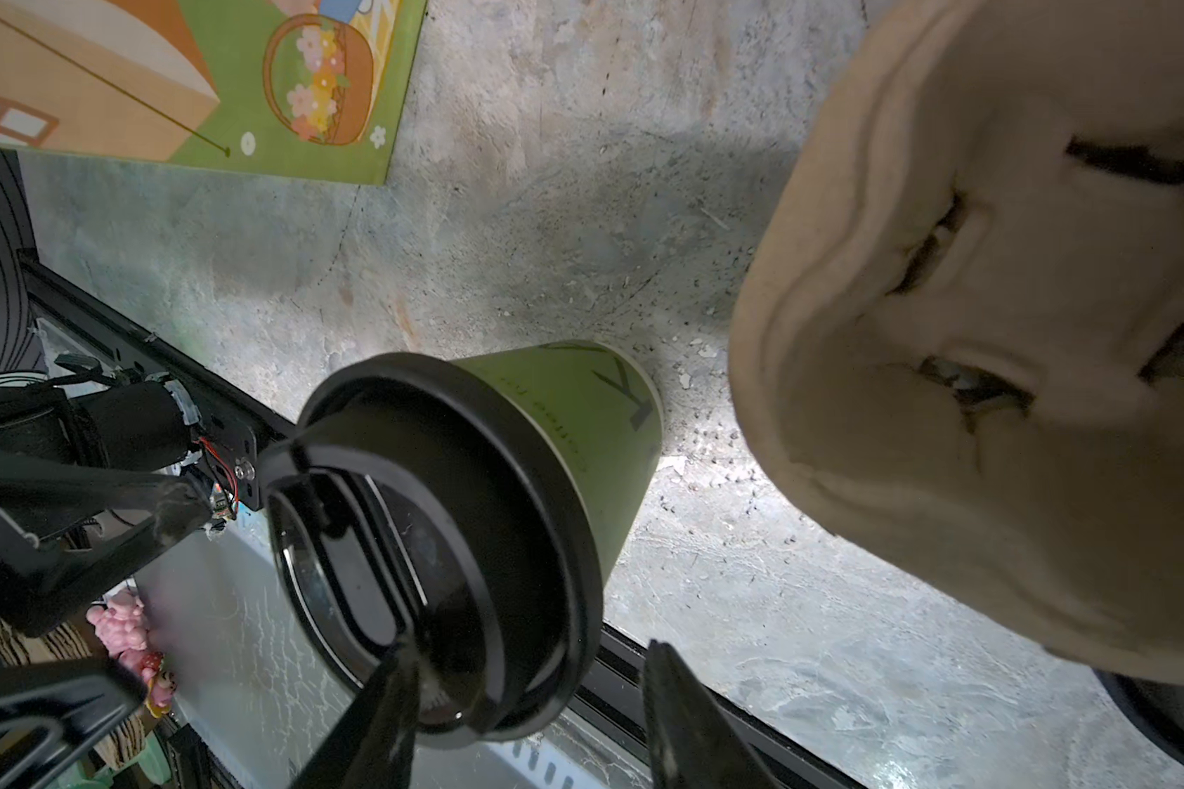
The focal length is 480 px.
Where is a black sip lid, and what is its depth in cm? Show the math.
Pixel: (432, 539)
Opposite edges: (353, 366), (520, 736)
Apparent size = sqrt((520 - 353)^2 + (736 - 366)^2) = 406 px
Real size ≈ 8.3 cm
Distance = focal length * real size / apparent size = 480 * 8.3 / 406 = 9.8 cm
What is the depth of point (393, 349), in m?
0.25
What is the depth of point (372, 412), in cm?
9.6
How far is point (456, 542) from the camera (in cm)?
8.3
